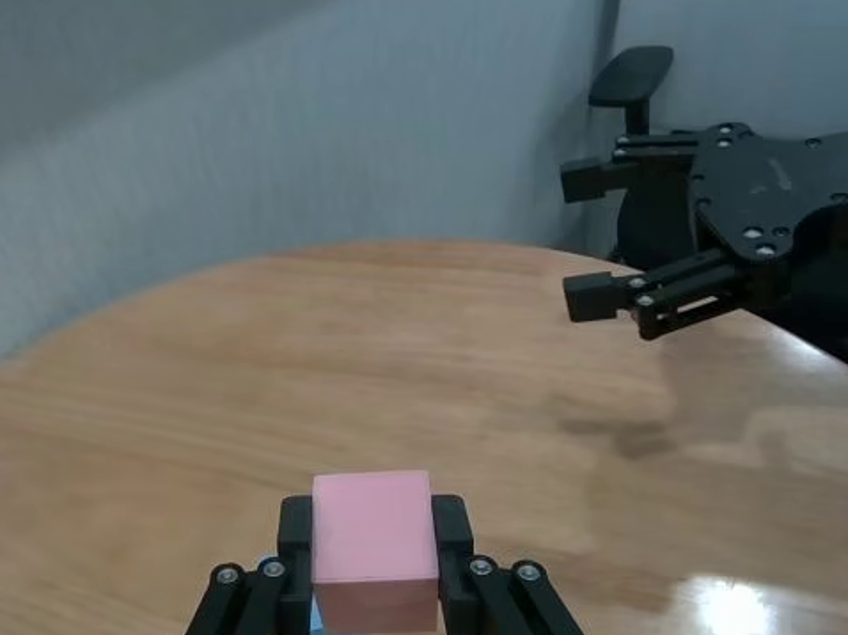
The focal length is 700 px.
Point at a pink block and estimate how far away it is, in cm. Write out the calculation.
Pixel: (375, 533)
Edge pixels: (375, 474), (375, 632)
Apparent size = 632 − 474 = 158 px
Real size ≈ 3.9 cm
Depth = focal length × real size / apparent size = 700 × 3.9 / 158 = 17.3 cm
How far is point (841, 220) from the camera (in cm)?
24.8
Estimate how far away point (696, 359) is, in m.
0.36
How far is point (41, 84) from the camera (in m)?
0.45
